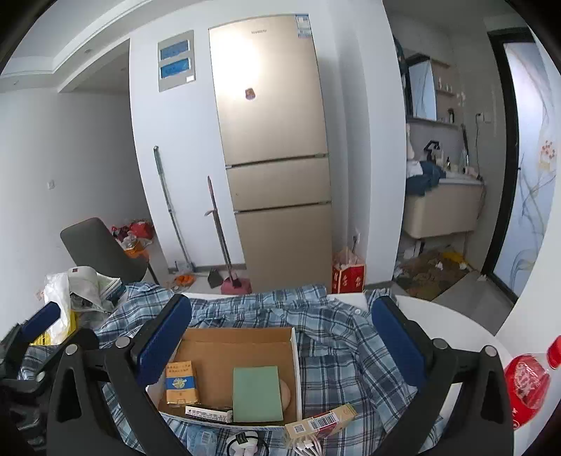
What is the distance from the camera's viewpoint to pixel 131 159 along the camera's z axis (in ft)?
8.849

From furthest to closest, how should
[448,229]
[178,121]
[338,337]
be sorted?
[178,121] → [448,229] → [338,337]

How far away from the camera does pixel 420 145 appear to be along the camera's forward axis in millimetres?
1359

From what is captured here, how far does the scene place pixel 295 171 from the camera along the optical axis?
1.034 metres

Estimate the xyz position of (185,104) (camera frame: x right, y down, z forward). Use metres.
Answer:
(-0.706, -0.973, 1.296)

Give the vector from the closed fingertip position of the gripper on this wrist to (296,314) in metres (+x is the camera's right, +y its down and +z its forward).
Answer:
(0.033, 0.127, 0.290)

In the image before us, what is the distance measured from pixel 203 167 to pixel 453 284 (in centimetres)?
219.7

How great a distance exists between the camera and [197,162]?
149.9 cm

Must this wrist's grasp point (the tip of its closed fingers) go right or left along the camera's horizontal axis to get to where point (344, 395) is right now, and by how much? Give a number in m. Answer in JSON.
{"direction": "right", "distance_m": 0.098}

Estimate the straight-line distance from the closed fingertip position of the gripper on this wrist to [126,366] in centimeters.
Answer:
9.7

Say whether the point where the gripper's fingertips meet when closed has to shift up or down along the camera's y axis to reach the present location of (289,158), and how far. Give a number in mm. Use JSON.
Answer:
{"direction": "up", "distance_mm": 406}

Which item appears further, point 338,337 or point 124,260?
point 124,260

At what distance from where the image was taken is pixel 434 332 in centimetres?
31.3

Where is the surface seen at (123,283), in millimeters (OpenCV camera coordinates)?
(-493, 157, 538)

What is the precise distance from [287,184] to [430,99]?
150.5 centimetres

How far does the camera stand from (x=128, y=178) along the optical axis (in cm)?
267.5

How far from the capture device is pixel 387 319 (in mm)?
85

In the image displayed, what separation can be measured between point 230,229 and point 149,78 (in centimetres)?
150.7

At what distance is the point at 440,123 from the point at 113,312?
2282mm

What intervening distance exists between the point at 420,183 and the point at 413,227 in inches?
12.86

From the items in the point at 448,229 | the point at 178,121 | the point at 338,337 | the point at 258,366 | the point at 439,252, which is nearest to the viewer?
the point at 258,366

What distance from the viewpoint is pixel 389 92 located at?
881 millimetres

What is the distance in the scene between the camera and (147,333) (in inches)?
2.73

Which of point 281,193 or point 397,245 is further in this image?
point 397,245

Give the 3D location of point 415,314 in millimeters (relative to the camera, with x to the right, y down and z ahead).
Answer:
(289, 170, 369)

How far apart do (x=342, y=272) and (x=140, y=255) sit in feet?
4.515

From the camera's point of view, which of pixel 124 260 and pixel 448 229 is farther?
pixel 448 229
